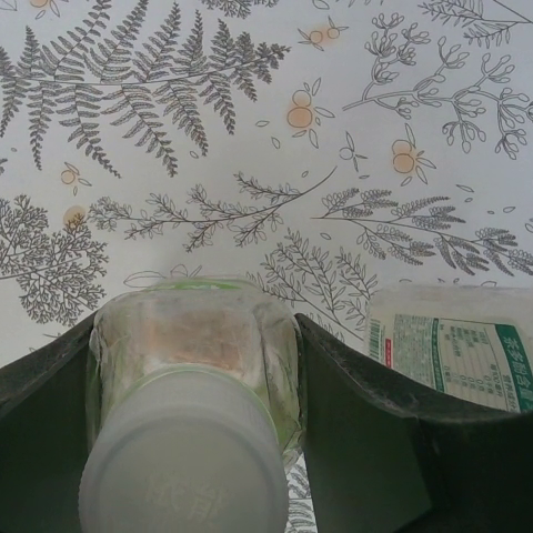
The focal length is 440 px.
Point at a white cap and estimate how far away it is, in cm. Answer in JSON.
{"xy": [185, 455], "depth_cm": 8.6}
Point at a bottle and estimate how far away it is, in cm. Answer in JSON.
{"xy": [195, 402], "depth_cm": 9.0}
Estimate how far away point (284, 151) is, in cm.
22.6
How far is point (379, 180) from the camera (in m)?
0.223
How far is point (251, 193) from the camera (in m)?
0.226
